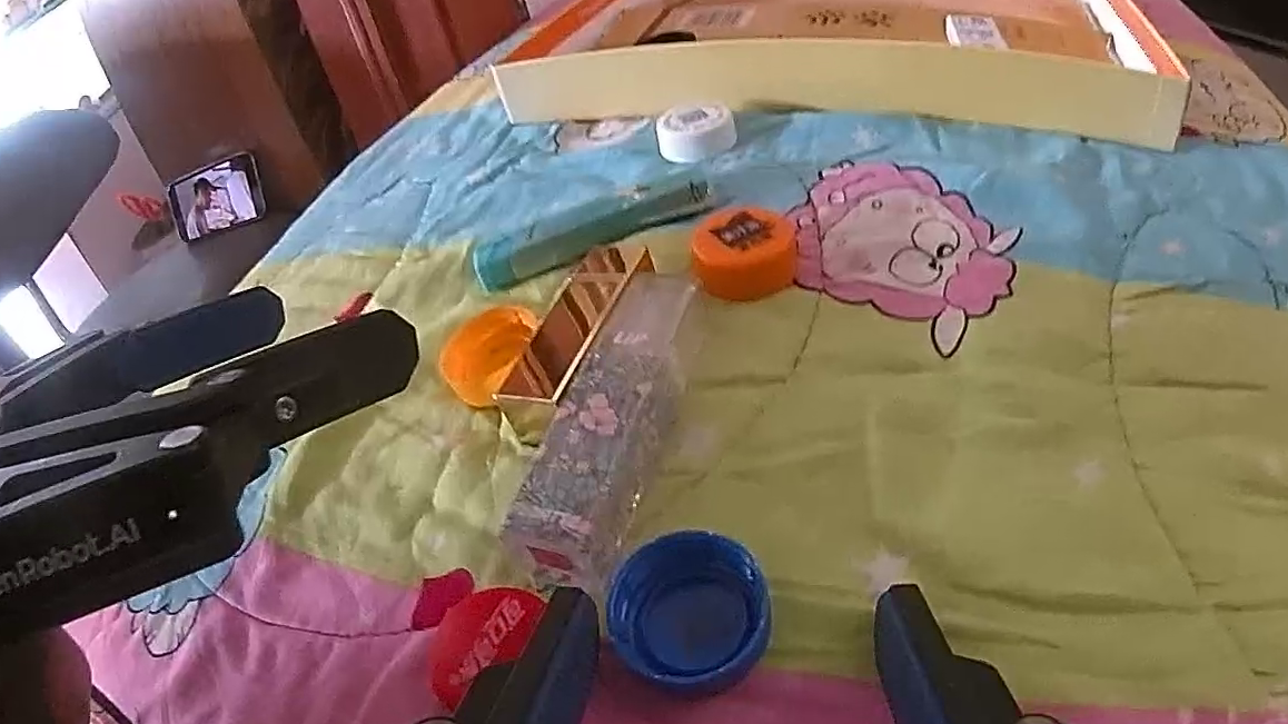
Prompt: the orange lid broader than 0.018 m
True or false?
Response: True.

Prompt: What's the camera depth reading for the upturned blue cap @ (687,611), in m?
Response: Approx. 0.129 m.

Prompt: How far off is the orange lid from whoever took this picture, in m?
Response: Approx. 0.183 m.

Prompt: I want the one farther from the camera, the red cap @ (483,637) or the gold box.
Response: The gold box.

